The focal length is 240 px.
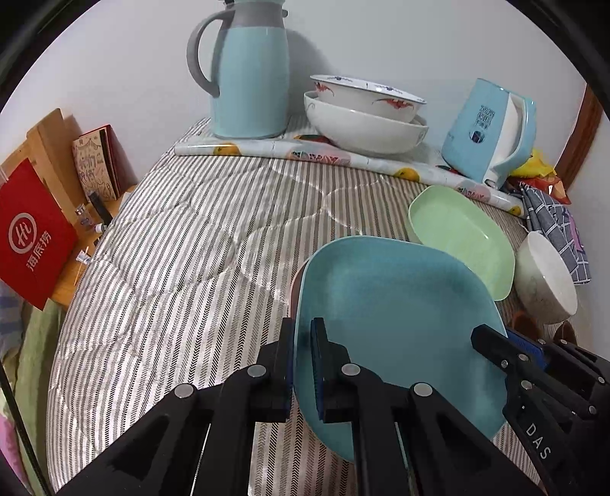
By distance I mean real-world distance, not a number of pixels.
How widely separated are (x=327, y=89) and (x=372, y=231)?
0.200 m

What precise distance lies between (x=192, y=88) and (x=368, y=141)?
37.2 centimetres

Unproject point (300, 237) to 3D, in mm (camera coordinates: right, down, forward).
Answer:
(-1, -27, 216)

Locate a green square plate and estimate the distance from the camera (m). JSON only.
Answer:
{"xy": [461, 236], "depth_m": 0.240}

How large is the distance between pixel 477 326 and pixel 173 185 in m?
0.341

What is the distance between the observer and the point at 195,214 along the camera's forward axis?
22.4 centimetres

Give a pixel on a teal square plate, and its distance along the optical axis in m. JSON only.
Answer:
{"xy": [393, 305], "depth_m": 0.154}

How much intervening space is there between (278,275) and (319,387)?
124mm

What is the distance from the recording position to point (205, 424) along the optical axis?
63mm

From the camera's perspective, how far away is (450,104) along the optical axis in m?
0.324

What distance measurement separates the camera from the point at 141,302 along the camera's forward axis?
6.47 inches

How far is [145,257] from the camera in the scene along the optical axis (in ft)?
0.615

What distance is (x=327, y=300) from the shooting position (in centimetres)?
14.6

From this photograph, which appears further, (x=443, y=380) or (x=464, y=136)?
(x=464, y=136)

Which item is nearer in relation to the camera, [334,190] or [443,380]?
[443,380]

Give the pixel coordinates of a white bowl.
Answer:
(545, 274)

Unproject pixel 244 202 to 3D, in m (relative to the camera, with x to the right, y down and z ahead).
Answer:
(-0.060, -0.067, 0.237)

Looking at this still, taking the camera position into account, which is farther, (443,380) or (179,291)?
(179,291)

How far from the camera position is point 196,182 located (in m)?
0.252

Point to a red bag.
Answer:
(34, 232)

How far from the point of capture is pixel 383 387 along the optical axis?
0.067m
